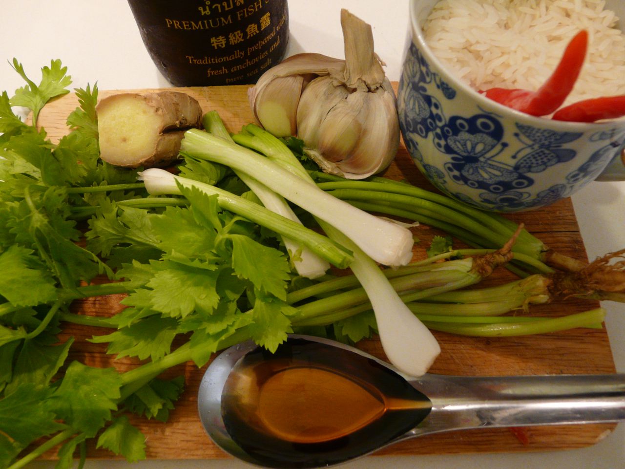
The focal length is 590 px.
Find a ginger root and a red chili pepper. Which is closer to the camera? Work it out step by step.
Ginger root: pixel (144, 127), depth ≈ 24.0 cm
Red chili pepper: pixel (551, 86), depth ≈ 17.5 cm
Compare the depths: 17.5 < 24.0
Answer: red chili pepper
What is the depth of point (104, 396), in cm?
20.3
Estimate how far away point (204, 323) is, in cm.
20.5
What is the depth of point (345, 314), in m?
0.22
